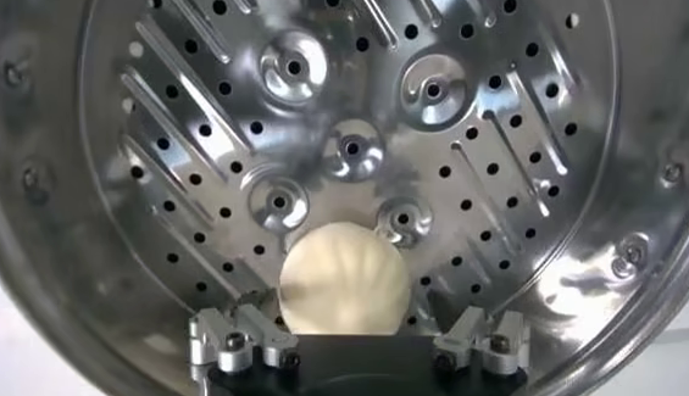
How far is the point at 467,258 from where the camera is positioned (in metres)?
0.245

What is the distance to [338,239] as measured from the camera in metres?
0.216

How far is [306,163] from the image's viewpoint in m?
0.223

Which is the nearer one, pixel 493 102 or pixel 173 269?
pixel 493 102

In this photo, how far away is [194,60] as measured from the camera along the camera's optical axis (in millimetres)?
200

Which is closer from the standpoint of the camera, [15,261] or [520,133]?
[15,261]

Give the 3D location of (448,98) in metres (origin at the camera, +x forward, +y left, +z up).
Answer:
(0.213, -0.055, 0.053)

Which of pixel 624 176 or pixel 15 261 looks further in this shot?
pixel 624 176

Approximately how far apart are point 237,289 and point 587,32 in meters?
0.240

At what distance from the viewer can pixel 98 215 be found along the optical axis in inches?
8.49

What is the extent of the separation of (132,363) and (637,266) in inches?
9.73

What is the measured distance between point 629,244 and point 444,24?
0.464ft

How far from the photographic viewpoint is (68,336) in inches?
6.69

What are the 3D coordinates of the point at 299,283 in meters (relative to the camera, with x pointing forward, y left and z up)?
(0.236, 0.027, -0.051)

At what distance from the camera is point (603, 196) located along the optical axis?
0.223 m

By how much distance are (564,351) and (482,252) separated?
0.067m

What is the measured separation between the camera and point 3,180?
0.152 metres

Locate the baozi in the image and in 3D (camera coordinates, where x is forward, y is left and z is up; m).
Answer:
[343,280], at (0.224, 0.001, -0.047)
